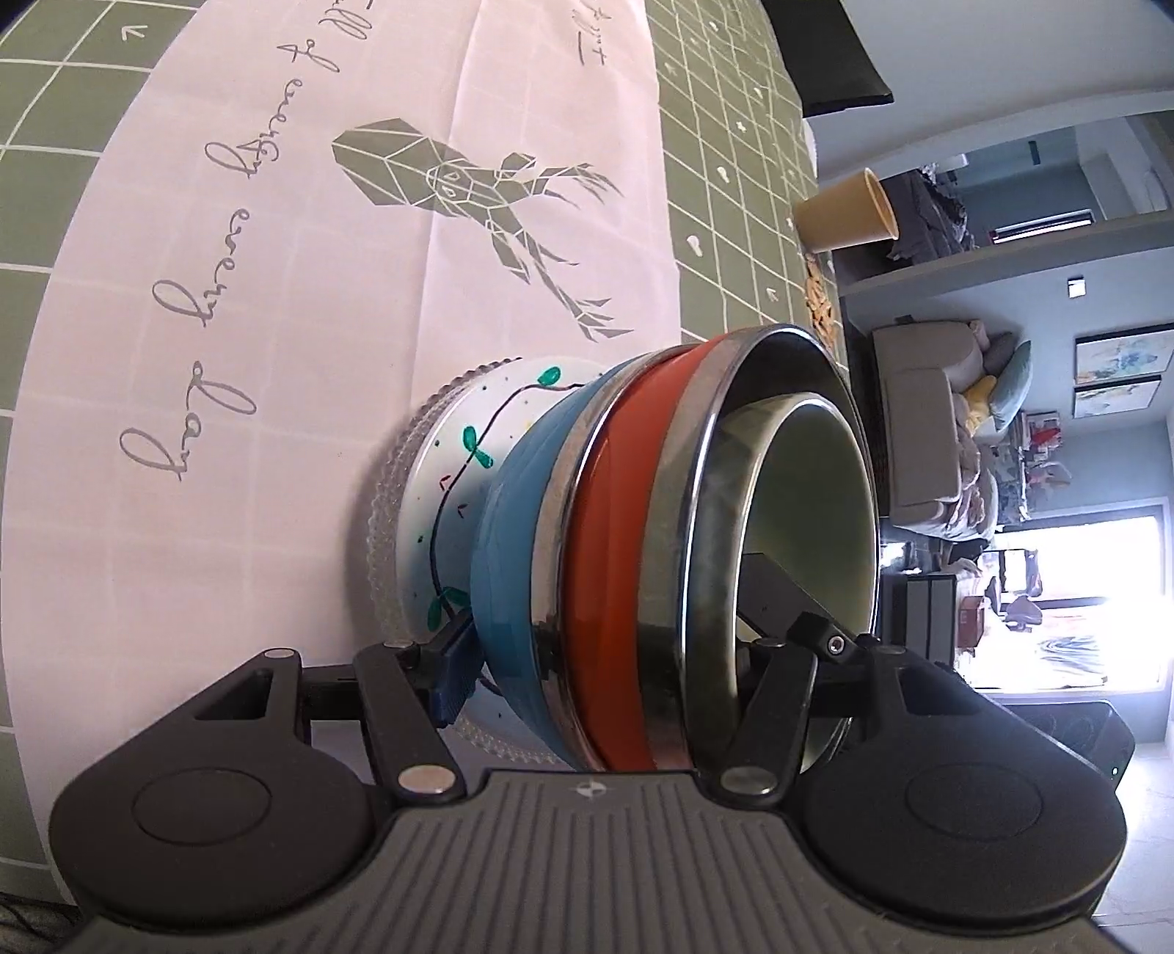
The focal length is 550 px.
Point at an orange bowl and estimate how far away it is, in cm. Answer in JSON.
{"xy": [609, 511], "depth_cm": 10.5}
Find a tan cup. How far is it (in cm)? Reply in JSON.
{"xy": [845, 213], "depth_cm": 42.0}
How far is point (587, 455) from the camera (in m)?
0.113
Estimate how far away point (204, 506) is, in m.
0.138
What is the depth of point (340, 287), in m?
0.172
